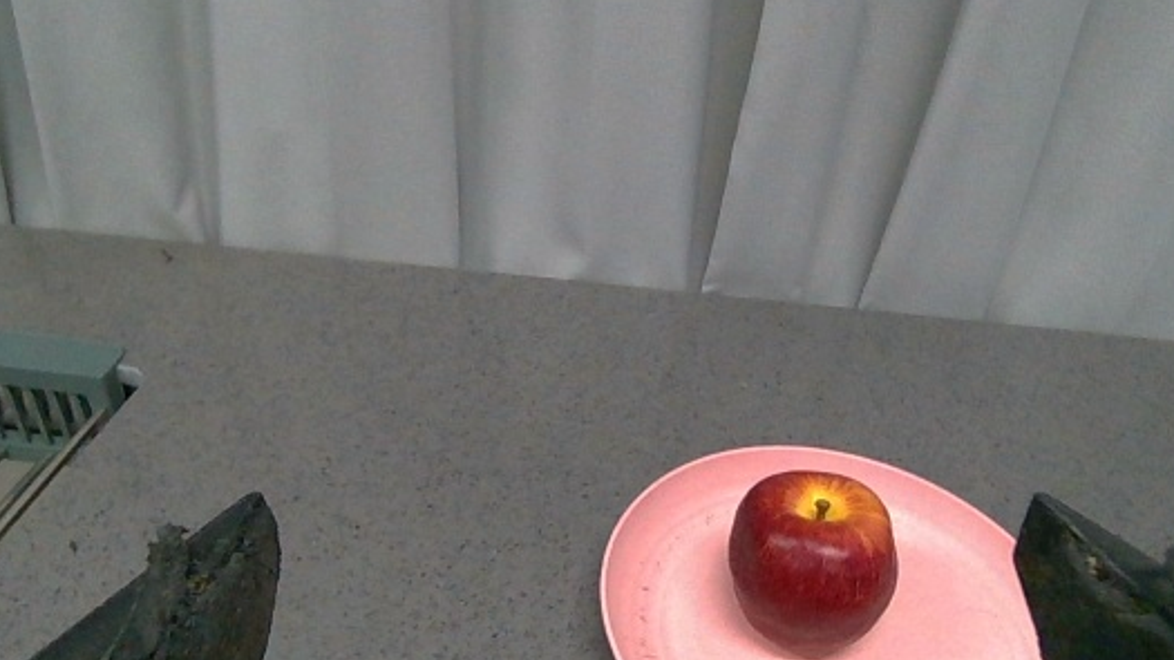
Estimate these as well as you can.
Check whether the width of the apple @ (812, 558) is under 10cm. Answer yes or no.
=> yes
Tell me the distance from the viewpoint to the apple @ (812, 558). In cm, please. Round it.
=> 39
